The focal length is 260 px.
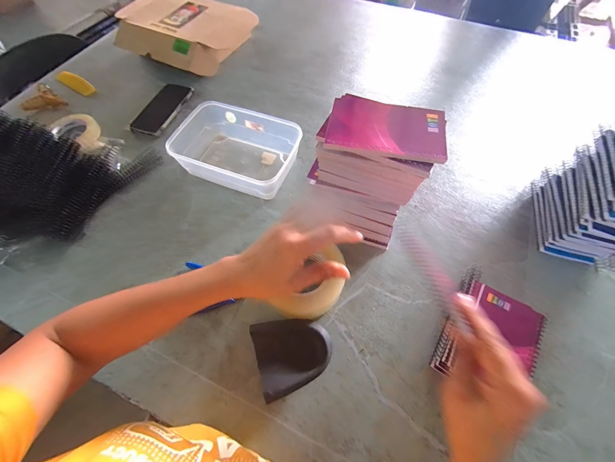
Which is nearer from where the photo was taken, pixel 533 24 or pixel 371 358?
pixel 371 358

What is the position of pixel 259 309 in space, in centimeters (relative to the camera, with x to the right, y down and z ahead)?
(-7.7, 12.6, 42.6)

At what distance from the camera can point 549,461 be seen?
32.8 cm

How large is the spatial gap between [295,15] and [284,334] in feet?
3.424

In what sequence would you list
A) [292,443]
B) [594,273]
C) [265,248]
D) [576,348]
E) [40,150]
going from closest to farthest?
[265,248], [292,443], [576,348], [594,273], [40,150]

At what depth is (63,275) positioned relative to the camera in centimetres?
46.9

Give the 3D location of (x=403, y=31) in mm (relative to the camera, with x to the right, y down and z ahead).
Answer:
(349, -725, 966)

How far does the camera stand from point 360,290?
43.3cm

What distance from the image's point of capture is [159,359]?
0.402 meters

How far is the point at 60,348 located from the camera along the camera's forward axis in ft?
0.852

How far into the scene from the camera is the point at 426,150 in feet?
0.934

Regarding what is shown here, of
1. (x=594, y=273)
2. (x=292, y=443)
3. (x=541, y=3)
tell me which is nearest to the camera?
(x=292, y=443)

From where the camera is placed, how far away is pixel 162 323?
0.277m

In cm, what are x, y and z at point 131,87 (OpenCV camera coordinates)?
(-50.3, -41.1, 75.8)

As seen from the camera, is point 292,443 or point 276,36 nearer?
point 292,443

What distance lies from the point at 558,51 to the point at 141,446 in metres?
1.776

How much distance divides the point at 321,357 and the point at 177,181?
45.0 cm

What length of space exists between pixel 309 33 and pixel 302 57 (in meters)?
0.154

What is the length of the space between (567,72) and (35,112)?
6.094 ft

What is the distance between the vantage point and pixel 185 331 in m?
0.413

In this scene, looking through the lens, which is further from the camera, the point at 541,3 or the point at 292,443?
the point at 541,3

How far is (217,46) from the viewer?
0.724 metres

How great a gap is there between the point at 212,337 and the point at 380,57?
34.55 inches
